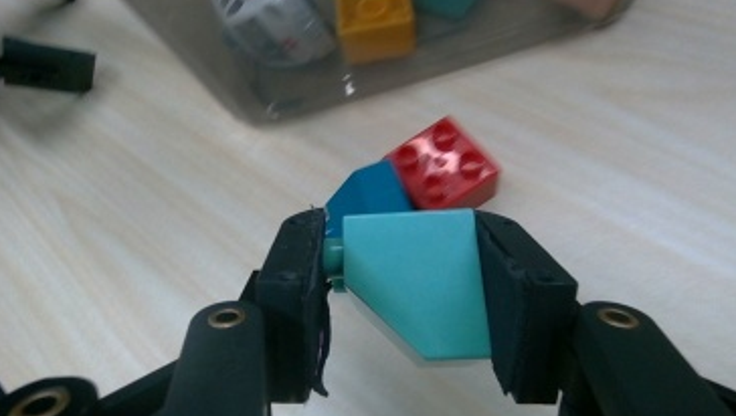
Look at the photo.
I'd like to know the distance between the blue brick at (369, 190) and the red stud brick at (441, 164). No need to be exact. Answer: About 3 centimeters
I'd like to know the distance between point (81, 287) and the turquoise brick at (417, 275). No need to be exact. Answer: About 17 centimeters
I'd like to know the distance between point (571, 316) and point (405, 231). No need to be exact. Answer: About 4 centimeters
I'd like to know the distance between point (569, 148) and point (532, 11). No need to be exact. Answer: About 6 centimeters
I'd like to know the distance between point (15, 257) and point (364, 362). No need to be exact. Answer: About 18 centimeters
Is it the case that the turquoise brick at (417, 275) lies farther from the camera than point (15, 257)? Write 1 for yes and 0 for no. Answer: 0
